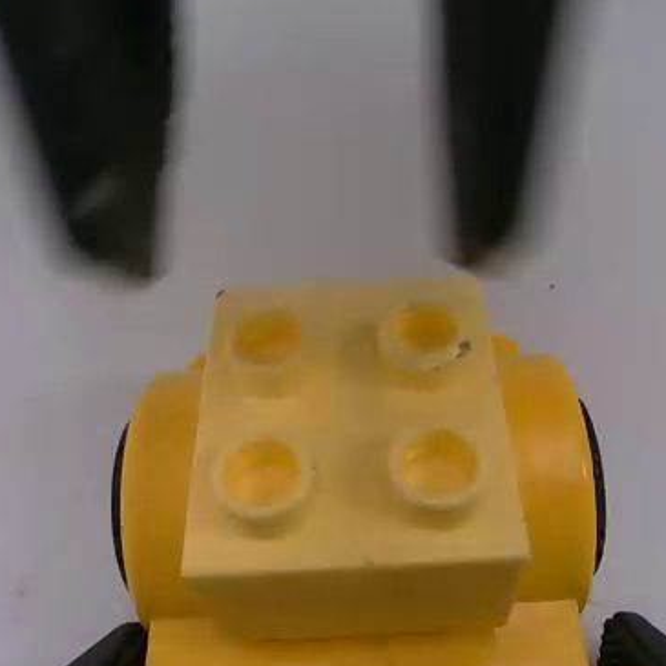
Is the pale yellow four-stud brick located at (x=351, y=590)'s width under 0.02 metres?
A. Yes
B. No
B
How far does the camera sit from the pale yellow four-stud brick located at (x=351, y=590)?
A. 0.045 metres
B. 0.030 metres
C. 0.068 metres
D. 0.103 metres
C
